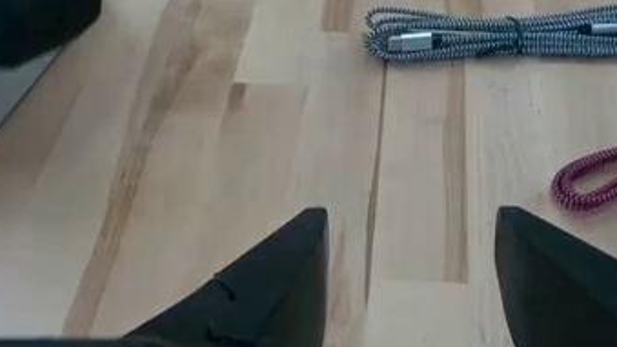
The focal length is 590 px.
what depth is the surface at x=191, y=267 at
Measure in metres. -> 0.284
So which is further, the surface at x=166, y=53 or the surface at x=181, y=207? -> surface at x=166, y=53
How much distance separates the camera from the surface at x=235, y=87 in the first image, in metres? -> 0.343
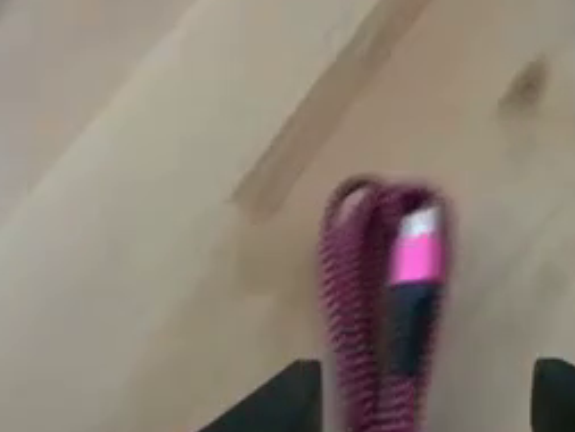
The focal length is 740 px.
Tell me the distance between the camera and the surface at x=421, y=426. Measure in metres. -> 0.156
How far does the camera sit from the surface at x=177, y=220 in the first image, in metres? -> 0.299
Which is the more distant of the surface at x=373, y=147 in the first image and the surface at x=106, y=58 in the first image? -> surface at x=106, y=58 in the first image
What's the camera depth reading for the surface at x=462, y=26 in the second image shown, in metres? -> 0.199
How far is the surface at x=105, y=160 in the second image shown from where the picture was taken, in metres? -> 0.195
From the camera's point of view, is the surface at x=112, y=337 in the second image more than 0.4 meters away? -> no
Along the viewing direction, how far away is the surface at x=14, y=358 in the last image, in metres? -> 0.175
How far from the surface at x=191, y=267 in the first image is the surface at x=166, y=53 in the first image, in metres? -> 0.146
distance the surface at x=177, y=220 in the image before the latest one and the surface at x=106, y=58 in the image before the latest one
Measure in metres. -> 0.131
